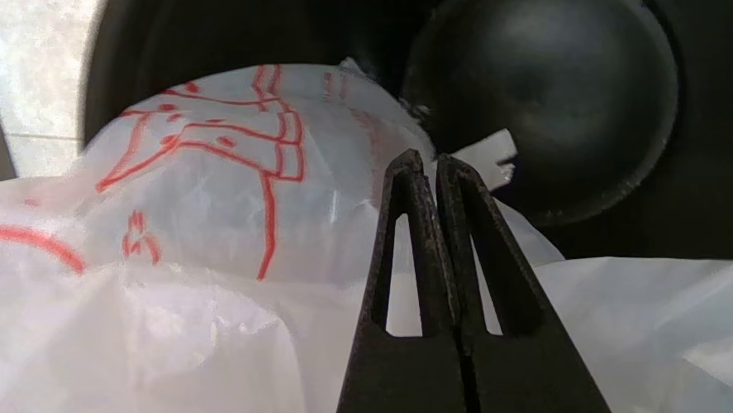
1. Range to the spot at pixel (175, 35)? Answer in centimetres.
Around 20.8 cm.
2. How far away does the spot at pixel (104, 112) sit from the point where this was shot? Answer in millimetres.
Roughly 202 mm.
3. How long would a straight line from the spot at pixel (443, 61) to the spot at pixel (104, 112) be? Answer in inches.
roughly 8.4 in
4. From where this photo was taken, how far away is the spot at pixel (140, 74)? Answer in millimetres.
I'd estimate 206 mm.
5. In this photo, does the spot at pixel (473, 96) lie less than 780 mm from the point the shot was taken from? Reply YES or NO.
YES
